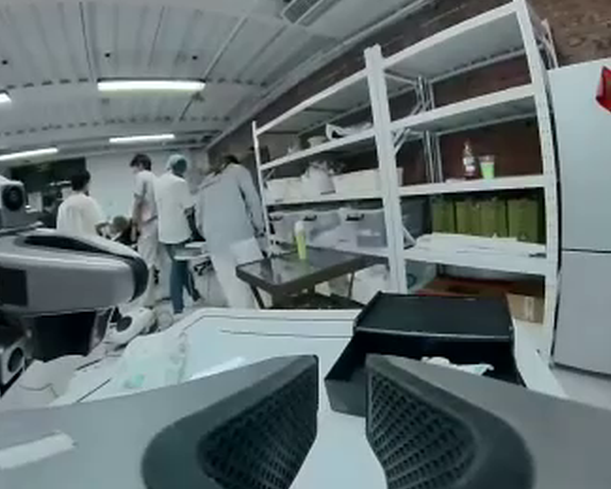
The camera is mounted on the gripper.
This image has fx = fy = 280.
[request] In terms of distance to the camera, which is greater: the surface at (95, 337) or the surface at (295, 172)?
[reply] The surface at (295, 172).
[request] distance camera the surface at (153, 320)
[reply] Approximately 256 centimeters.
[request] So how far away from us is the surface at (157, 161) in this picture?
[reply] Approximately 572 centimeters.
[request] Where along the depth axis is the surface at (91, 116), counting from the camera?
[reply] Approximately 427 centimeters.
